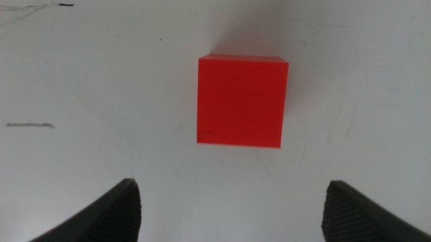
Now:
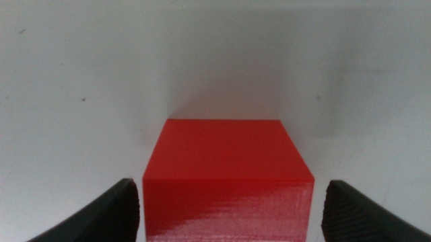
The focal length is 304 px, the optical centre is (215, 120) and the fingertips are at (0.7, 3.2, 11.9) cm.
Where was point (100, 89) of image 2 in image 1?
[171, 33]
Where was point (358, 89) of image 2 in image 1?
[329, 37]
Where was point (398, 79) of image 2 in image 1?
[355, 32]
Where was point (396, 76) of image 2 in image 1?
[354, 30]
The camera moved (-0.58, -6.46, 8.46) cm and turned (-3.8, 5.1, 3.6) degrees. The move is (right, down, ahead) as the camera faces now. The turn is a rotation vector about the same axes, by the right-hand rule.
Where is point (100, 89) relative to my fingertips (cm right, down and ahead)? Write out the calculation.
Same point in image 1: (171, 33)
Lens distortion: small
With the camera's turn undone = (171, 33) rotated by (3.8, -5.1, -3.6) degrees = (135, 13)
Parallax in y = 13 − 89 = -76 px
Pixels from centre = 13 − 120 = -107 px
Depth = (focal length × move down − pixels from centre × move ahead) / parallax = (304 × (-6.46) − (-107) × 8.46) / (-76) = (-1963.84 − (-905.22)) / (-76) = -1058.62 / (-76) = 13.9 cm
Right of the camera = (x − centre x) × depth / focal length = (100 − 215) × 13.9 / 304 = -5.3 cm
Down from the camera = (y − centre y) × depth / focal length = (89 − 120) × 13.9 / 304 = -1.4 cm
Offset = (right, down, depth) − fingertips = (-5.3, -1.4, 13.9) − (0.7, 3.2, 11.9) = (-6.0, -4.6, 2.0) cm
Between the fingers? no
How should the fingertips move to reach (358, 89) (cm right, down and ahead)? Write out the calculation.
Same point in image 1: (329, 37)
Lens distortion: small
With the camera's turn undone = (329, 37) rotated by (3.8, -5.1, -3.6) degrees = (295, 11)
Parallax in y = 11 − 89 = -78 px
Pixels from centre = 11 − 120 = -109 px
Depth = (focal length × move down − pixels from centre × move ahead) / parallax = (304 × (-6.46) − (-109) × 8.46) / (-78) = (-1963.84 − (-922.14)) / (-78) = -1041.7 / (-78) = 13.4 cm
Right of the camera = (x − centre x) × depth / focal length = (358 − 215) × 13.4 / 304 = 6.3 cm
Down from the camera = (y − centre y) × depth / focal length = (89 − 120) × 13.4 / 304 = -1.4 cm
Offset = (right, down, depth) − fingertips = (6.3, -1.4, 13.4) − (0.7, 3.2, 11.9) = (5.6, -4.6, 1.5) cm
Between the fingers? no
